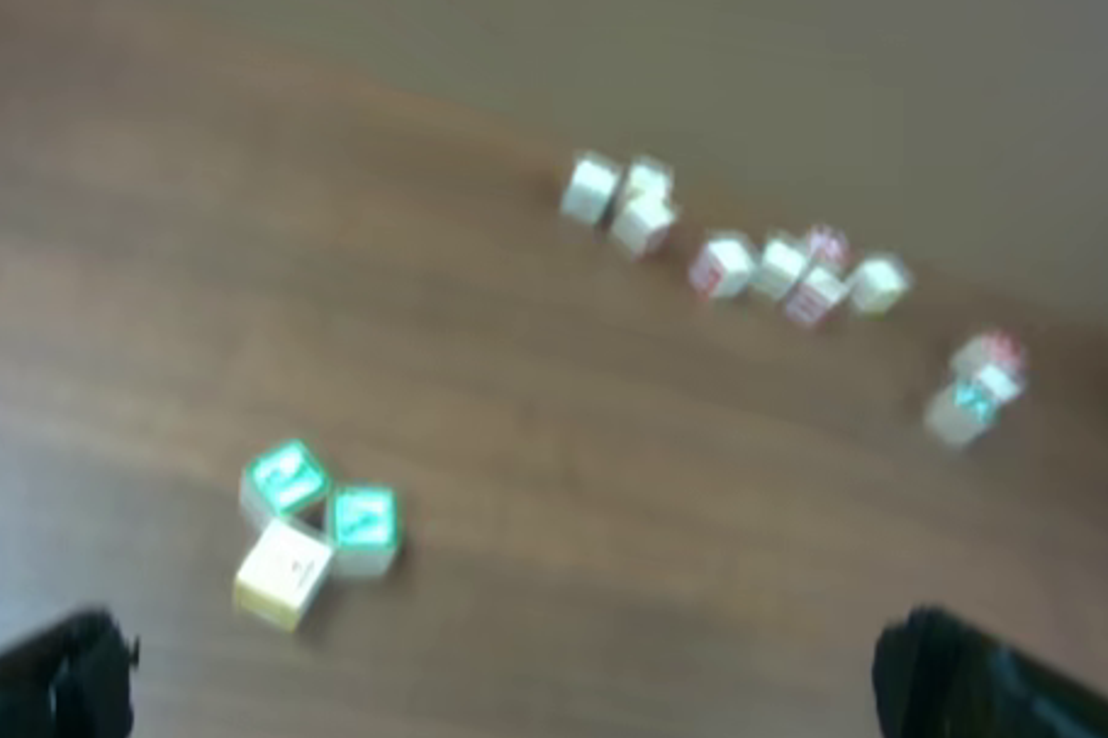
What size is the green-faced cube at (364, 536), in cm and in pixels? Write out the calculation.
True size ≈ 4.1 cm
Edge pixels: (358, 485), (369, 575)
Apparent size = √((369 − 358)² + (575 − 485)²) = 91 px
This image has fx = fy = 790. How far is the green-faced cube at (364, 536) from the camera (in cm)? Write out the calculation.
Distance = focal length × true size ÷ apparent size = 790 × 4.1 ÷ 91 = 35.6 cm
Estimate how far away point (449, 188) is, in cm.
55.9
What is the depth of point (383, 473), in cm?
40.6
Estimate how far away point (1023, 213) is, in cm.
65.7
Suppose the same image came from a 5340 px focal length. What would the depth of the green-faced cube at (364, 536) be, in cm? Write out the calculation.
Distance = focal length × true size ÷ apparent size = 5340 × 4.1 ÷ 91 = 240.6 cm
